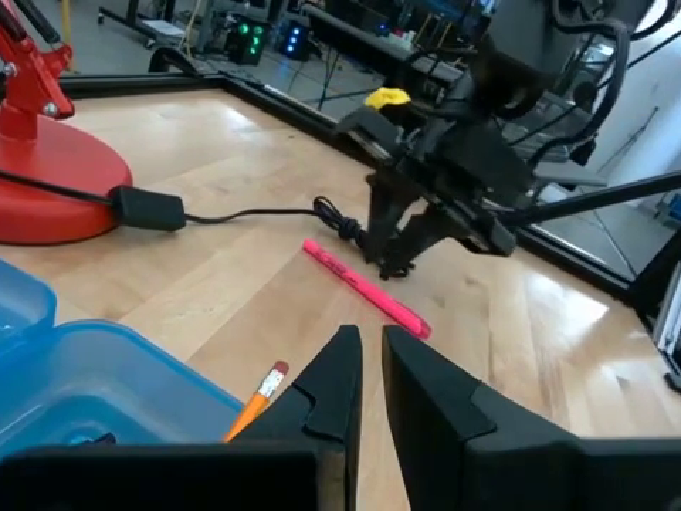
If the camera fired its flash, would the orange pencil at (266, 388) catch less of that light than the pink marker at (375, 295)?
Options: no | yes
no
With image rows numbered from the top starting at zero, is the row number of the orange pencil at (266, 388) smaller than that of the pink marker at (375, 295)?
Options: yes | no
no
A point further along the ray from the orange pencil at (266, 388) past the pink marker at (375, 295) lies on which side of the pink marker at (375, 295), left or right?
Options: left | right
right
